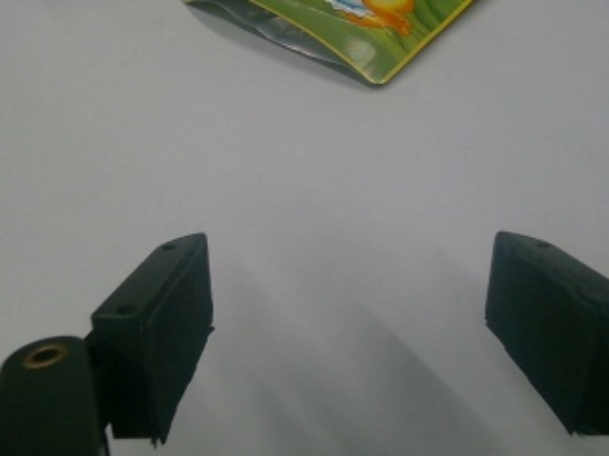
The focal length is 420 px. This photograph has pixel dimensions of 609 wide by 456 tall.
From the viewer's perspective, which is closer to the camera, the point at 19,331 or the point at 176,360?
the point at 176,360

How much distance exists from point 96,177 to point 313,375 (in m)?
0.116

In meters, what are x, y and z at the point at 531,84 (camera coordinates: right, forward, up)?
(0.113, 0.203, 0.072)

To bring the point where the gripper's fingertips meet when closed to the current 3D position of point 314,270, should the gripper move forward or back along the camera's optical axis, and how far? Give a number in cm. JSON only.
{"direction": "forward", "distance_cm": 3.1}

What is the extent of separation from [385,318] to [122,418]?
0.086 metres

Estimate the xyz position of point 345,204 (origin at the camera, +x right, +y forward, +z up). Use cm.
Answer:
(1.6, 15.9, 0.9)

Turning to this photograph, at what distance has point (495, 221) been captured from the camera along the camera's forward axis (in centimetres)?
15.4

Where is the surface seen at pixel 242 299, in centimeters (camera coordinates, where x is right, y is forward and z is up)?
(-2.0, 13.7, -2.4)

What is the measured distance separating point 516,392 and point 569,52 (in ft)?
0.637

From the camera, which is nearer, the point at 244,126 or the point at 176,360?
the point at 176,360

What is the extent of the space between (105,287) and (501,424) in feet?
0.423

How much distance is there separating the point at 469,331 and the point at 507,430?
0.095 ft

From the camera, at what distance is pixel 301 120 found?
0.613 feet

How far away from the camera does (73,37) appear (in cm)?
22.6

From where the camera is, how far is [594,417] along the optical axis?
0.067 metres

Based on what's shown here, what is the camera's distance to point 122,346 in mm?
64

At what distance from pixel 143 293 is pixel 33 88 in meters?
0.184

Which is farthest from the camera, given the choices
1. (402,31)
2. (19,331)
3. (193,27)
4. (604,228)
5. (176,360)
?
(193,27)

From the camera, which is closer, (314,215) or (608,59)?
(314,215)

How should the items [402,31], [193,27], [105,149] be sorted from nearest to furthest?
[105,149] → [402,31] → [193,27]

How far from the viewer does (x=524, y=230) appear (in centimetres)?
15.1

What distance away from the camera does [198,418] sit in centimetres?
11.6

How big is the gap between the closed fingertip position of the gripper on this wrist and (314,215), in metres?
0.046

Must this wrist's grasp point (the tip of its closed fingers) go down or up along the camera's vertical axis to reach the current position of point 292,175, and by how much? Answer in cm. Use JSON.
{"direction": "up", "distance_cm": 2.8}

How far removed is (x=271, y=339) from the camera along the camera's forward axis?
0.129m

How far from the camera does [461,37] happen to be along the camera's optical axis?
22.7 cm

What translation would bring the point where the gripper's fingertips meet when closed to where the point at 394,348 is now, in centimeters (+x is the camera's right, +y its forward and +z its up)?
(1.7, 1.5, -3.1)
